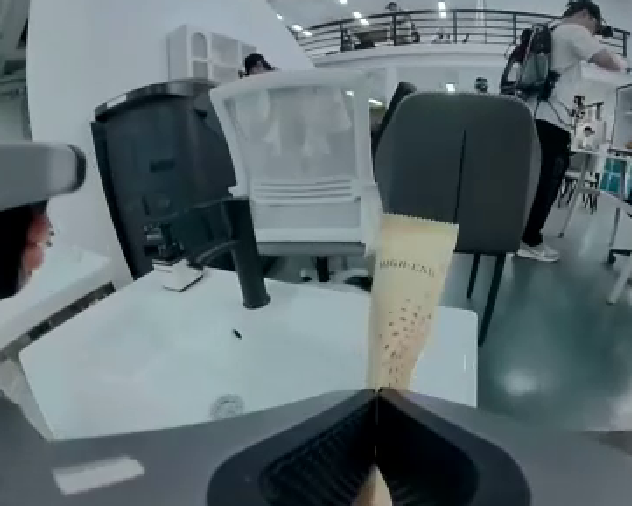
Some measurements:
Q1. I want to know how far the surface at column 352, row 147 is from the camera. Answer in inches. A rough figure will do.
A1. 28 inches

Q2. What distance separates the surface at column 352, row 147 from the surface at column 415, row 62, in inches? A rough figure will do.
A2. 219 inches

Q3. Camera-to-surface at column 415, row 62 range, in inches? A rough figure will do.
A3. 175 inches

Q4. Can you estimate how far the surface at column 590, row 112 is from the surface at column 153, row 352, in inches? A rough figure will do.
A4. 258 inches

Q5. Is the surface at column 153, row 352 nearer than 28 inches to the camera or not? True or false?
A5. True

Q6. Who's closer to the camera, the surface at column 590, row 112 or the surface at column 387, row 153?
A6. The surface at column 387, row 153

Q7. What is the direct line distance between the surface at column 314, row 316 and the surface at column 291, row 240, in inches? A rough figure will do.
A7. 18 inches

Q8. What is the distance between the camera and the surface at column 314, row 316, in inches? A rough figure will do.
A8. 16 inches

